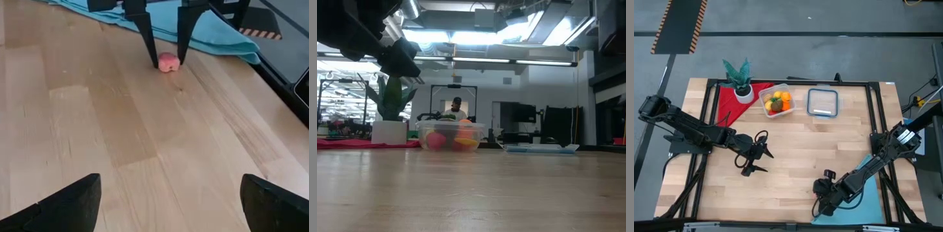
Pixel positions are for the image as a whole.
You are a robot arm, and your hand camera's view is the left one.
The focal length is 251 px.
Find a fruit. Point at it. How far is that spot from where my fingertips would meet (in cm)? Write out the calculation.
Where the fingertips would meet: at (173, 185), depth ≈ 11.0 cm
Fruit: at (168, 63), depth ≈ 33.3 cm
Ahead = object depth - fingertip depth = 33.3 - 11.0 = 22.3 cm
Right of the fingertips ≈ 1.4 cm
Down from the fingertips ≈ -12.3 cm
Distance = sqrt(ahead^2 + right^2 + down^2) = sqrt(22.3^2 + 1.4^2 + (-12.3)^2) = 25.5 cm
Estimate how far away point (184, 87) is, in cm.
32.2
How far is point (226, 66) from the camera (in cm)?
35.7
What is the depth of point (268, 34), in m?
2.038
